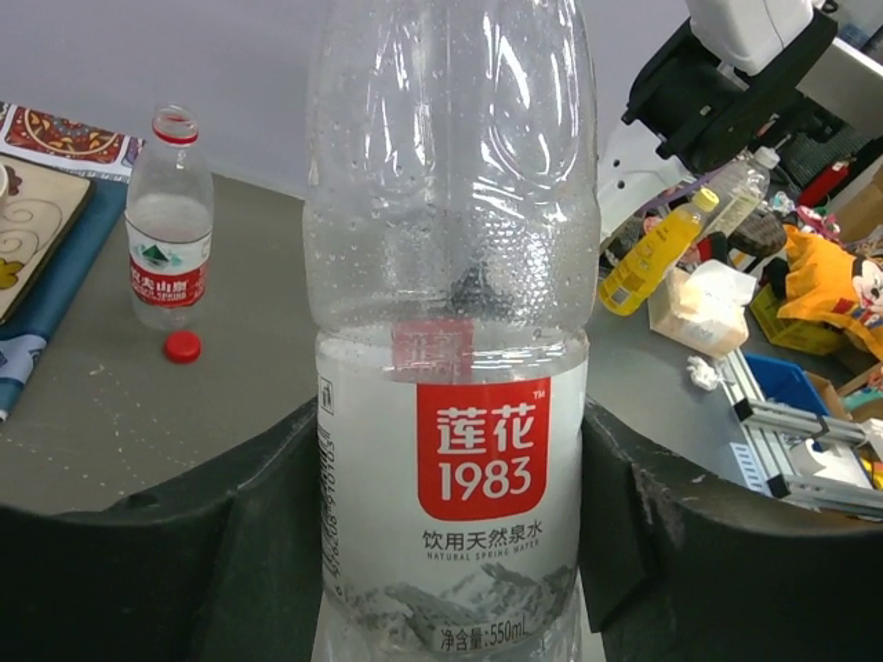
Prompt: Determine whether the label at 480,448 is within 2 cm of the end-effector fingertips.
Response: No.

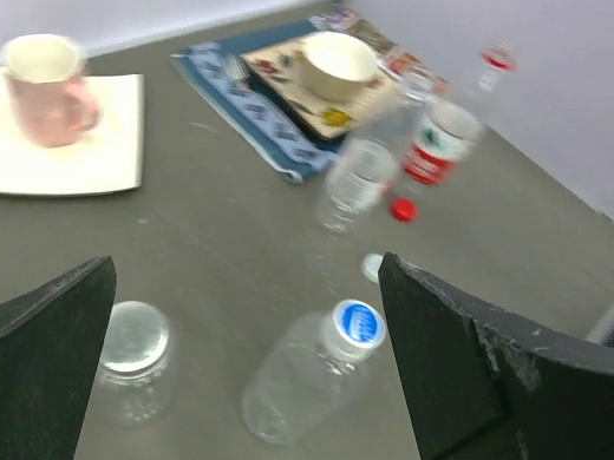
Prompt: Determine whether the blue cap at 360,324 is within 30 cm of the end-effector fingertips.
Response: Yes.

